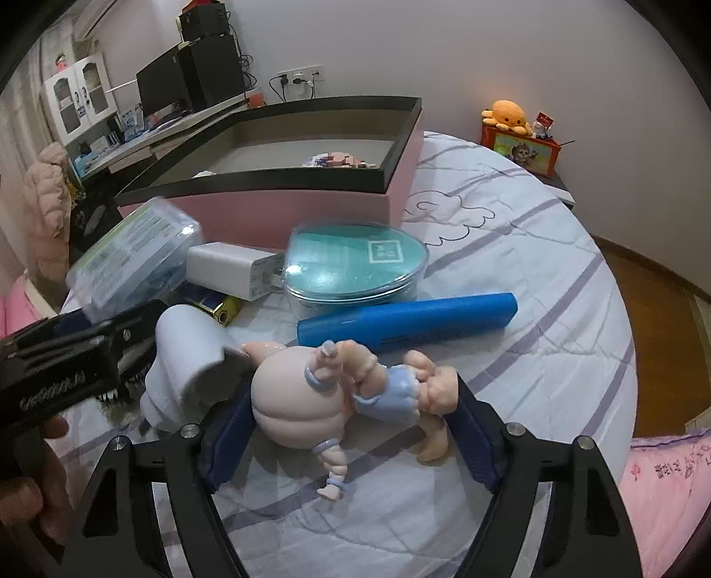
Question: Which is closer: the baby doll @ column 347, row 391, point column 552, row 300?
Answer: the baby doll @ column 347, row 391

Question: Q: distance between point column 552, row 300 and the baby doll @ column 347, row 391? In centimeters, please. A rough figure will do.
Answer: 13 cm

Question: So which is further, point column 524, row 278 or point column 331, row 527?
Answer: point column 524, row 278

